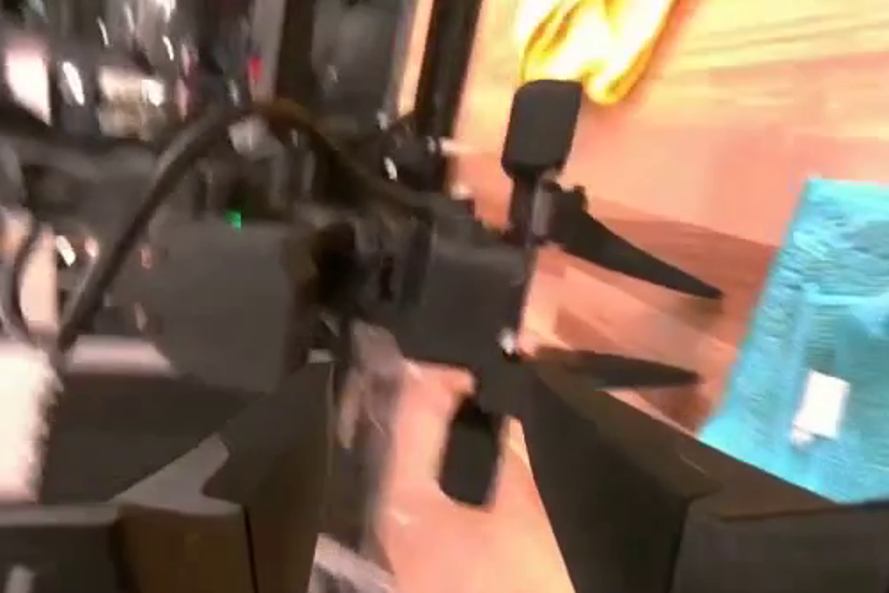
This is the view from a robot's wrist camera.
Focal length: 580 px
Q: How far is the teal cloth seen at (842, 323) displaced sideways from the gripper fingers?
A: 0.149 m right.
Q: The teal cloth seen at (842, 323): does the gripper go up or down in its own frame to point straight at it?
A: Down.
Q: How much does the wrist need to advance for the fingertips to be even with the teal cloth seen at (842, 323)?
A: Around 0.085 m.
